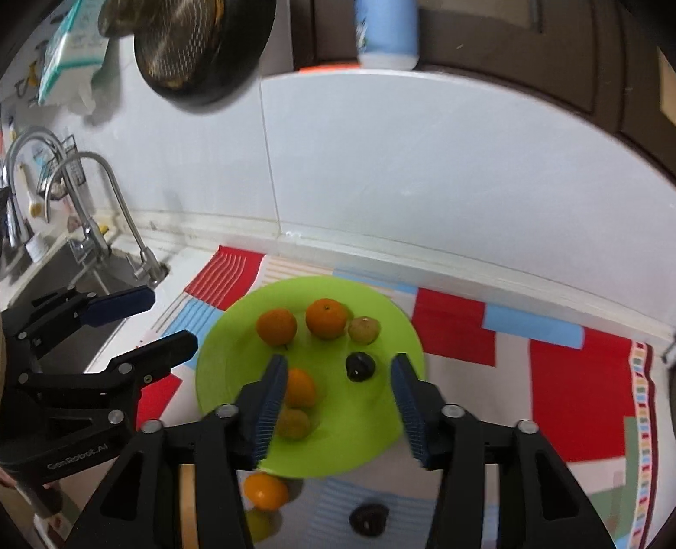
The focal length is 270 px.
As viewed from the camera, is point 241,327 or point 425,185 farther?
point 241,327

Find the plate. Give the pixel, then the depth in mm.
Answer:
(214,372), 224 mm

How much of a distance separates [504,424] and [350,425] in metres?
0.15

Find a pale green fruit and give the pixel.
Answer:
[260, 524]

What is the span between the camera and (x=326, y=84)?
0.20 meters

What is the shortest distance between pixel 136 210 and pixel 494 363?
668mm

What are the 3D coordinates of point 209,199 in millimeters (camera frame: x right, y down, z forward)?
(-188, -112, 351)

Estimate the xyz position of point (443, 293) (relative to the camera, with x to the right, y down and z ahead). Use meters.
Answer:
(0.121, 0.021, 0.289)

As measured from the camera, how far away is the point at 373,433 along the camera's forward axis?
0.595 feet

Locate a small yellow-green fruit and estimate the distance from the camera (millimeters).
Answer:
[364,329], 247 millimeters

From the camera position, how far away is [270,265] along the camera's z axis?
33.9 centimetres

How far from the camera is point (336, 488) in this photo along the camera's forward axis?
0.16 meters

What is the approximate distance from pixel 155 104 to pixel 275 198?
0.824 ft

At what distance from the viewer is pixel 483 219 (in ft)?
0.78

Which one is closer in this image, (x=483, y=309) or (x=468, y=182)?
(x=468, y=182)

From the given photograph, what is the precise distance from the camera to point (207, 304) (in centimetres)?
30.5

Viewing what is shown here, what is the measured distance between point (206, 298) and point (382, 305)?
0.22m

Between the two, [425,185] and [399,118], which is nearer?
[399,118]

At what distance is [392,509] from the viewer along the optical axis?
0.467ft

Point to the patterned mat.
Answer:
[574,380]

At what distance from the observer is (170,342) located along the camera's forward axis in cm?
10.7
